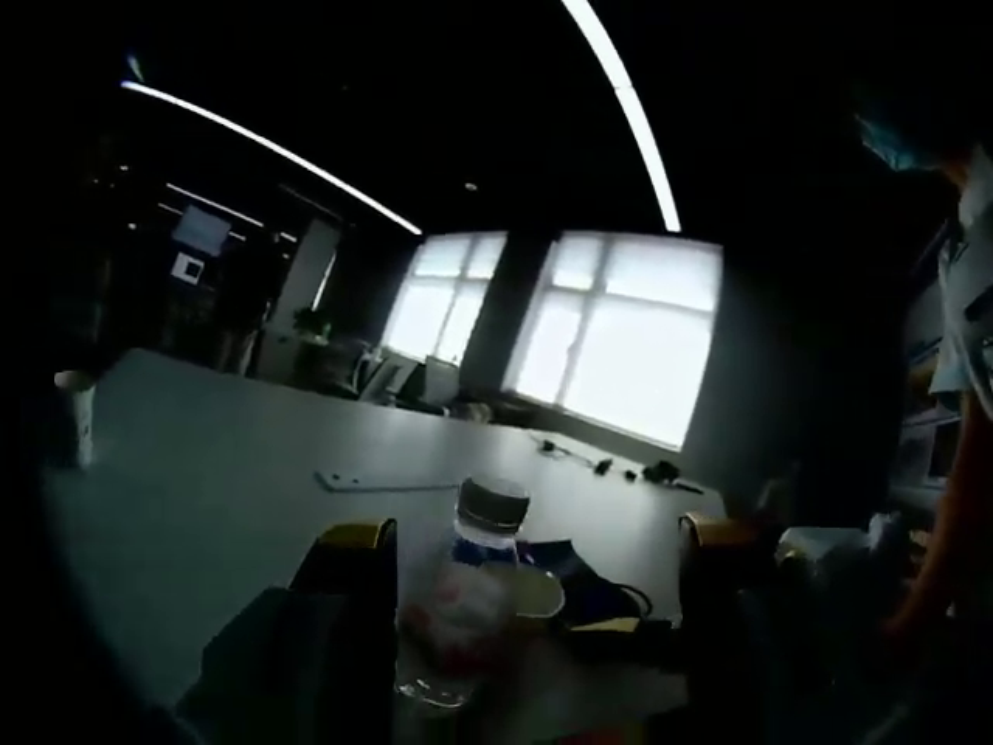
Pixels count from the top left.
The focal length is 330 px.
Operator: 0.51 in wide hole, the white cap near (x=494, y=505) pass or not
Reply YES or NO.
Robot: NO.
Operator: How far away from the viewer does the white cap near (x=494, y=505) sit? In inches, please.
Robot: It's 5.4 in away.
